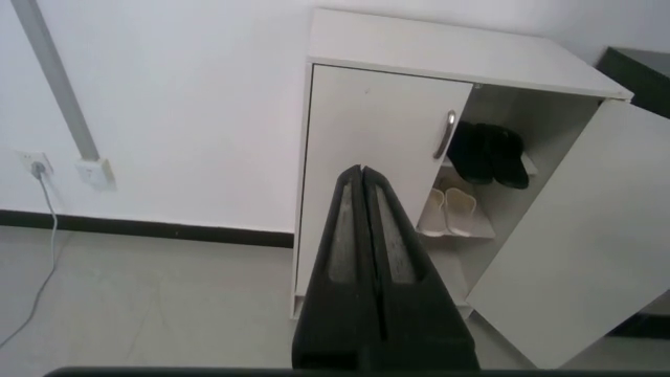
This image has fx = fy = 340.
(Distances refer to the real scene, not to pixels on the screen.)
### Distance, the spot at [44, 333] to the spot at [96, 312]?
Roughly 135 mm in a straight line.

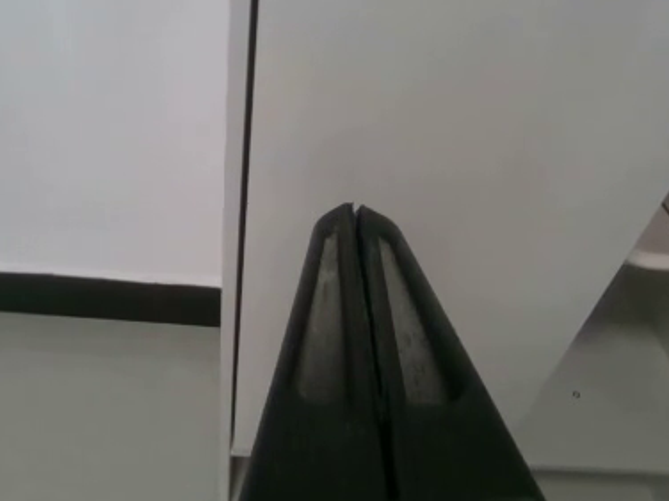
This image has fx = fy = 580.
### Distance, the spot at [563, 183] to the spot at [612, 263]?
Roughly 88 mm in a straight line.

